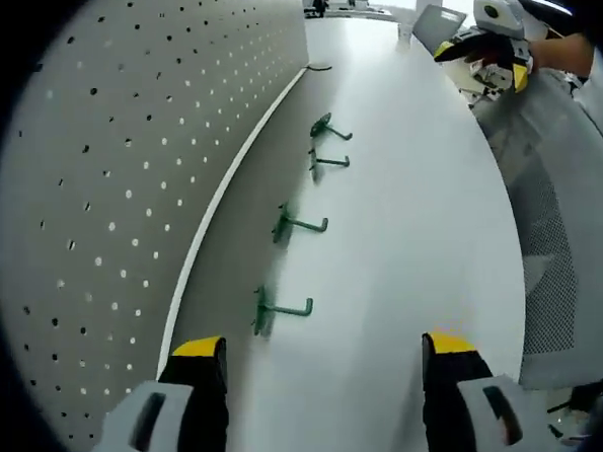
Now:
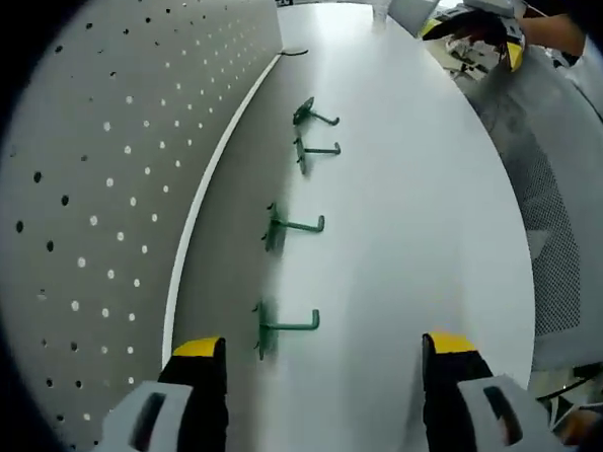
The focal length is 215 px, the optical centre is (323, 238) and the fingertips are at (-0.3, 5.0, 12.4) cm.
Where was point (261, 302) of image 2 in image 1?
[263, 286]
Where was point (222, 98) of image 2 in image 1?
[248, 107]
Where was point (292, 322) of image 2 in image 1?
[288, 307]
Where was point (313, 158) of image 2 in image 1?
[324, 168]
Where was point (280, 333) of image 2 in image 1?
[276, 314]
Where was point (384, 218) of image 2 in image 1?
[383, 224]
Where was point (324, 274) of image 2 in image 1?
[323, 268]
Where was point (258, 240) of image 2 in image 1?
[268, 233]
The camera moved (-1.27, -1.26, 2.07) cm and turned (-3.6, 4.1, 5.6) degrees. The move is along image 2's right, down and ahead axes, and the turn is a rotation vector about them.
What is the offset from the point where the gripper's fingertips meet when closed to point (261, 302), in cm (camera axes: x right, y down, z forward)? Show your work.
Same point in image 1: (263, 286)
Lens distortion: small
Without the rotation = (263, 286) rotated by (3.6, -4.1, -5.6) degrees = (251, 279)
Shift in y = 279 - 302 = -23 px
Pixels from centre = 279 - 238 = 41 px
Depth = (focal length * move down - pixels from centre * move ahead) / shift = (215 * (-1.26) - 41 * 2.07) / (-23) = (-270.9 - 84.87) / (-23) = -355.77 / (-23) = 15.5 cm
Right of the camera ~ -4.7 cm
Down from the camera ~ 4.9 cm
Offset = (right, down, depth) - fingertips = (-4.7, 4.9, 15.5) - (-0.3, 5.0, 12.4) = (-4.4, -0.1, 3.1) cm
Would the fingertips close on that exact spot? no
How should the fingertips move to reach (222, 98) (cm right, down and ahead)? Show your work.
Same point in image 1: (248, 107)
Lens distortion: too large to triangulate
Depth by eye ~ 18.9 cm
Right of the camera ~ -11.7 cm
Down from the camera ~ -16.2 cm
Offset = (right, down, depth) - fingertips = (-11.7, -16.2, 18.9) - (-0.3, 5.0, 12.4) = (-11.4, -21.2, 6.5) cm
Would the fingertips close on that exact spot? no
